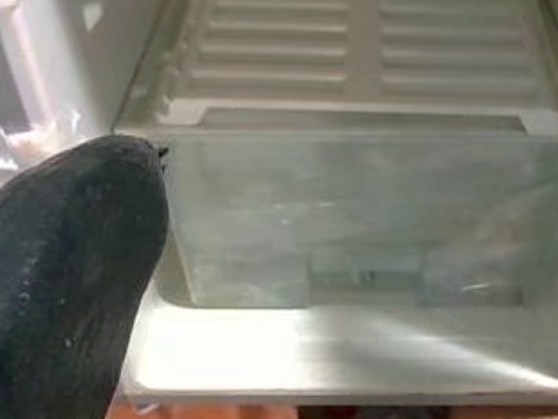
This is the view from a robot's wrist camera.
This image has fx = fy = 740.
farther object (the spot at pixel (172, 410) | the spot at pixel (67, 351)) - The spot at pixel (172, 410).
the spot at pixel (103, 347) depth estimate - 9 centimetres.
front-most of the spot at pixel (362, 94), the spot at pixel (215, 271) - The spot at pixel (362, 94).
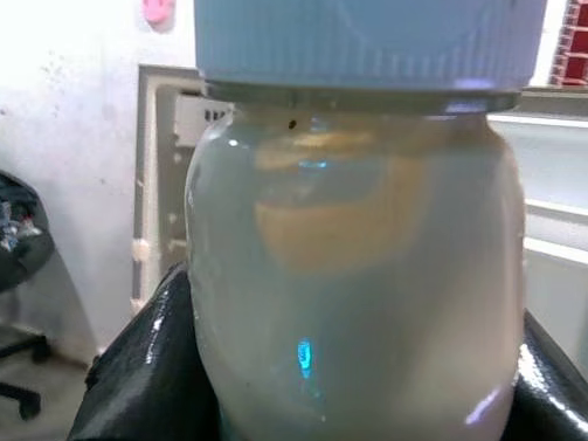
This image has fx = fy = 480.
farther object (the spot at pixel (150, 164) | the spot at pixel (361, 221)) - The spot at pixel (150, 164).
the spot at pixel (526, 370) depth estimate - 6 centimetres.
